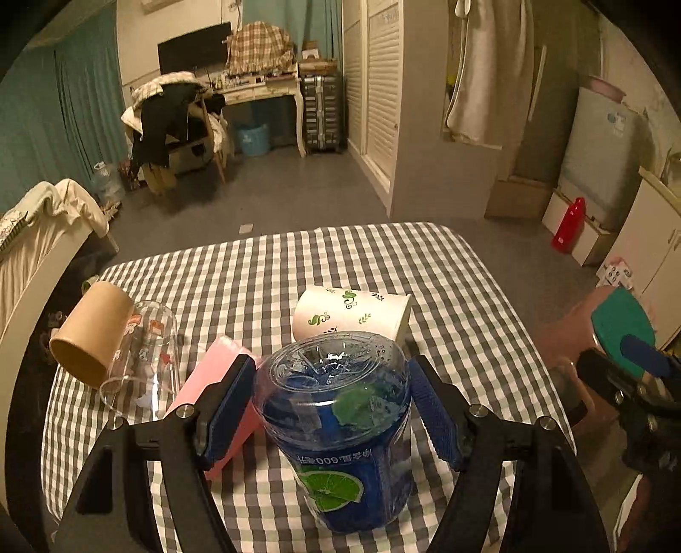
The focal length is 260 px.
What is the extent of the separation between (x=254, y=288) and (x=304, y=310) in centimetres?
10.4

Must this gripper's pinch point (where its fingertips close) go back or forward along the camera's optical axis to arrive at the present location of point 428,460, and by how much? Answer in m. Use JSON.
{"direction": "forward", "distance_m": 0.022}

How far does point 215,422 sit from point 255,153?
95.40 inches

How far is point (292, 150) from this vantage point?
2088mm

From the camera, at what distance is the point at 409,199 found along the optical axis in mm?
1171

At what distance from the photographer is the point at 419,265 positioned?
293 mm

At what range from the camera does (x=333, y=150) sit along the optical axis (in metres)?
2.01

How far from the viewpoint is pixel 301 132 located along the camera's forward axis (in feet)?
5.96

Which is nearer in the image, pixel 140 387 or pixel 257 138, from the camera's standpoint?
pixel 140 387

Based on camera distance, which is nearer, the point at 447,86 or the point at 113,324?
the point at 113,324

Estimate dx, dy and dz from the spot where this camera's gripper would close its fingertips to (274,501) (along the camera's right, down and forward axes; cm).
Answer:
(-3.8, 11.0, 0.3)

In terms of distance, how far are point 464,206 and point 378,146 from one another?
0.64m

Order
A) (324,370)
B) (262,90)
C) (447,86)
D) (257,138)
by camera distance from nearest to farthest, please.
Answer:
(324,370)
(447,86)
(262,90)
(257,138)

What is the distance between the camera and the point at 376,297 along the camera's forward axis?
0.18 metres

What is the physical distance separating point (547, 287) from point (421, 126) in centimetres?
94.5

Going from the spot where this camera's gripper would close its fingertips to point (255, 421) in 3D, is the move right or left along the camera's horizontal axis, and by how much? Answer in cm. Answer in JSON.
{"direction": "left", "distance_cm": 4.9}

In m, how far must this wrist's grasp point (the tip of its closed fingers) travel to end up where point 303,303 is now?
0.07

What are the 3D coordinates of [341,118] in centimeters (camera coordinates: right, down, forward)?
(8.7, -139.9, 178.8)

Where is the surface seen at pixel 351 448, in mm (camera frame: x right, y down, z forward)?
(6, 50, 72)

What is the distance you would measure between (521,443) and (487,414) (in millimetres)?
16

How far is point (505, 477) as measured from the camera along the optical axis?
5.14 inches

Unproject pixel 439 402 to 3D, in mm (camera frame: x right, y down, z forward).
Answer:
(35, 36, 74)

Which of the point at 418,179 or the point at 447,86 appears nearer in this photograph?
the point at 447,86

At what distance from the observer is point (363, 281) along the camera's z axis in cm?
27.6

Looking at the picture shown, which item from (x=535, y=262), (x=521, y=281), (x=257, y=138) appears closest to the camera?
(x=521, y=281)

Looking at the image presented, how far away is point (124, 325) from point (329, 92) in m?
2.09

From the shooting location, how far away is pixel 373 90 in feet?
4.10
